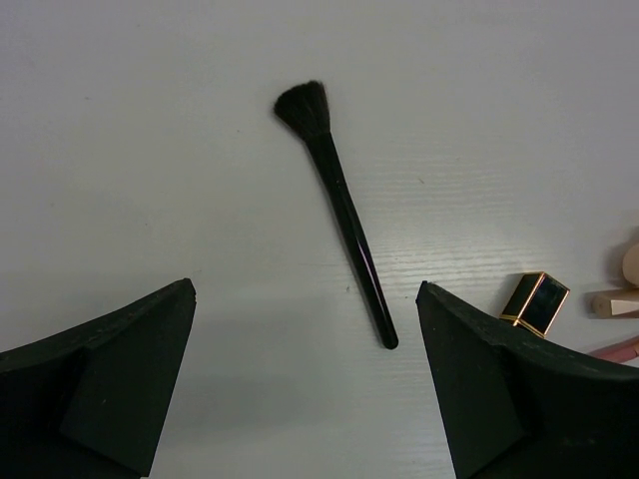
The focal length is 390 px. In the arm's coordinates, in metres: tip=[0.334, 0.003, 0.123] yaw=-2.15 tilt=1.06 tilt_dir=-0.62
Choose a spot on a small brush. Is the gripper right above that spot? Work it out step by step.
Small brush: pixel (303, 105)
Going straight down, the gripper lands at: (299, 299)
Error right in the image ≈ 0.002 m
Error up in the image ≈ 0.130 m
Image right, in the arm's axes = (cos(yaw), sin(yaw)) = (cos(-2.15), sin(-2.15)) = (-0.547, -0.837)
Image up, in the arm's axes = (-sin(yaw), cos(yaw)) = (0.837, -0.547)
Move = error right × image right + error up × image up = 0.002 × (-0.547, -0.837) + 0.130 × (0.837, -0.547) = (0.108, -0.073) m
New position = tip + move = (0.334, 0.003) + (0.108, -0.073) = (0.442, -0.070) m
Distance to move = √(0.108² + (-0.073)²) = 0.130 m
Lined up (within 0.02 m)? 0.130 ≥ 0.02, so no
